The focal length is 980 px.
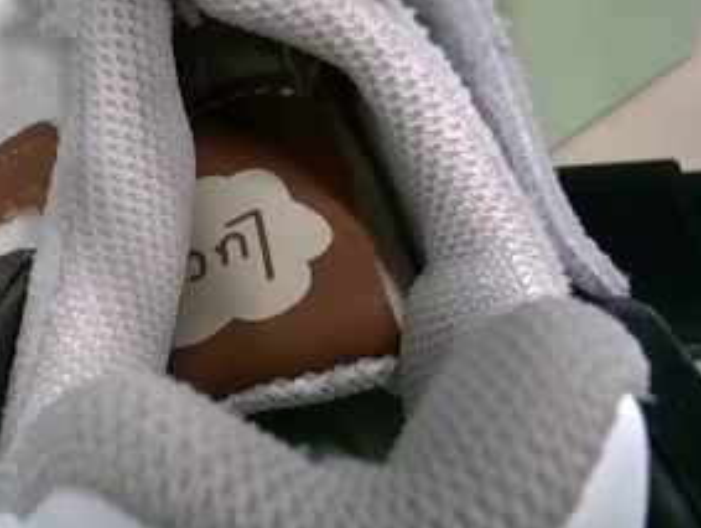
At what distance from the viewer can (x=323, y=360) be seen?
0.263ft

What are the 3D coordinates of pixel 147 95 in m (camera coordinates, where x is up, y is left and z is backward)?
(0.013, 0.015, -0.071)

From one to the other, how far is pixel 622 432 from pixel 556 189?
2.5 centimetres

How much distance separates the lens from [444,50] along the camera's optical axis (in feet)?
0.262

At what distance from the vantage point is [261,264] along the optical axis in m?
0.082

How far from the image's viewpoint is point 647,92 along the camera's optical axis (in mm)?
624

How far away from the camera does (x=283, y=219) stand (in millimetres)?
83

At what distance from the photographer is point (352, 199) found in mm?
84

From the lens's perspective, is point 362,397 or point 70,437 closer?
point 70,437

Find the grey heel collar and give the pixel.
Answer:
[300, 459]

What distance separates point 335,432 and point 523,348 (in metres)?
0.022

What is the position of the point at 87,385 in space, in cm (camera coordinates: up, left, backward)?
(-0.8, 1.7, -6.0)

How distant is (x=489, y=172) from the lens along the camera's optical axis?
3.04 inches

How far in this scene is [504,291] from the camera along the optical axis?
0.073m

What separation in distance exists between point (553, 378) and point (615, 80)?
54.9 cm

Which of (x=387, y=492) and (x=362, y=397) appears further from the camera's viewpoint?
(x=362, y=397)

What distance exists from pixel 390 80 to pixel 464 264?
1.5cm
